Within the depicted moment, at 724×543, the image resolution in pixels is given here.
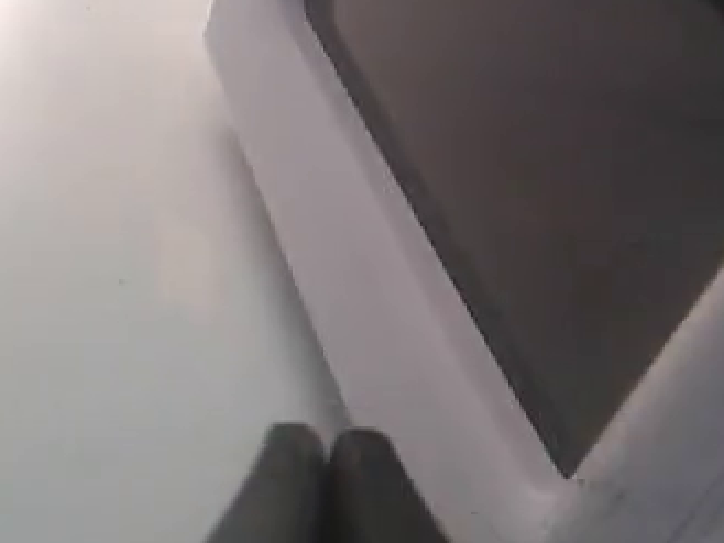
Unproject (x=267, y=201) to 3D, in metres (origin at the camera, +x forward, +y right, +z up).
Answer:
(0.394, -0.035, 0.026)

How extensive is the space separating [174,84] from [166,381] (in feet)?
0.577

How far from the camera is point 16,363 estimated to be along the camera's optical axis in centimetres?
31.8

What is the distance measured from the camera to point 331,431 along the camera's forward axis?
34.0 centimetres

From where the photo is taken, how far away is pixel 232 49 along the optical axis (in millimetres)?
435

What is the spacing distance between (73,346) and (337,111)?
114 mm

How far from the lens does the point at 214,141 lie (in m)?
0.443

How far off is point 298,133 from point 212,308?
6.8cm

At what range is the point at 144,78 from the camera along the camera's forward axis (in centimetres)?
46.1

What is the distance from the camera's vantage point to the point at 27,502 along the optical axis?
0.284 m

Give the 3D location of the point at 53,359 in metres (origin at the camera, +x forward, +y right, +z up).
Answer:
(0.324, -0.092, -0.026)

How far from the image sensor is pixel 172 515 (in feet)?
0.977

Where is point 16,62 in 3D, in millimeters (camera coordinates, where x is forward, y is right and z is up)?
(435, -141, 85)

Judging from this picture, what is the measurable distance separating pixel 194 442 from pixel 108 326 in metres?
0.050

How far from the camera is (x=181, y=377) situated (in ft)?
1.106

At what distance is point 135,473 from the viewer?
303 millimetres

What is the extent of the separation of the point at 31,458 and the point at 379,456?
0.211m
